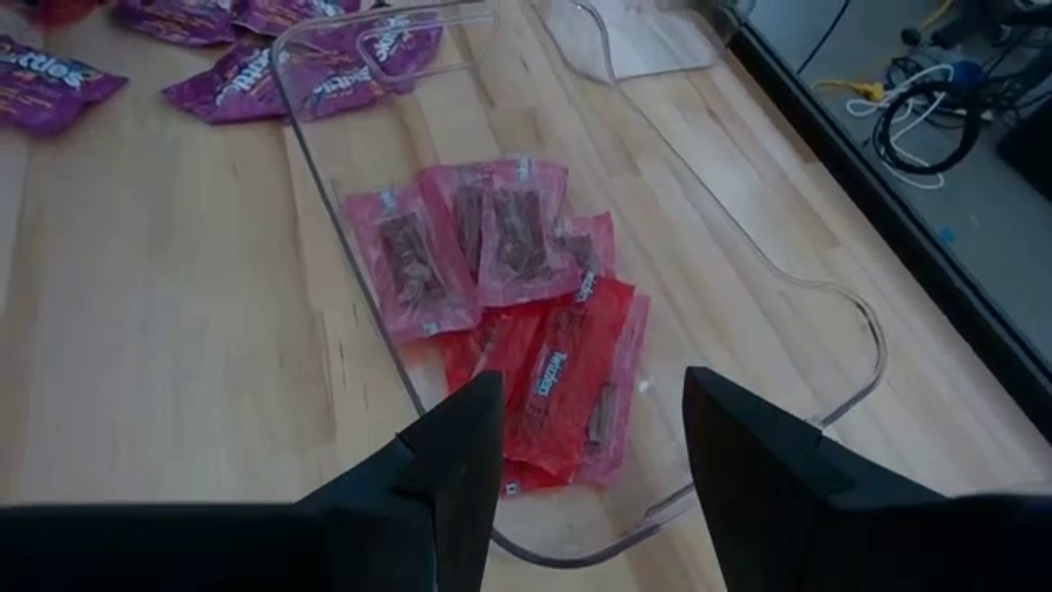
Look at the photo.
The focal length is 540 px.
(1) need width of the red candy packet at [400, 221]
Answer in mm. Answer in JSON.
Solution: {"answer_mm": 49}
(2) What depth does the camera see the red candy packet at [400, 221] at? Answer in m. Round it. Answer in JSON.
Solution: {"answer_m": 0.32}
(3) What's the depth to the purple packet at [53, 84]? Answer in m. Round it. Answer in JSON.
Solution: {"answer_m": 0.32}
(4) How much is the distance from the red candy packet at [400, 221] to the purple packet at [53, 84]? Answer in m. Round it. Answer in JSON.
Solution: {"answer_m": 0.23}
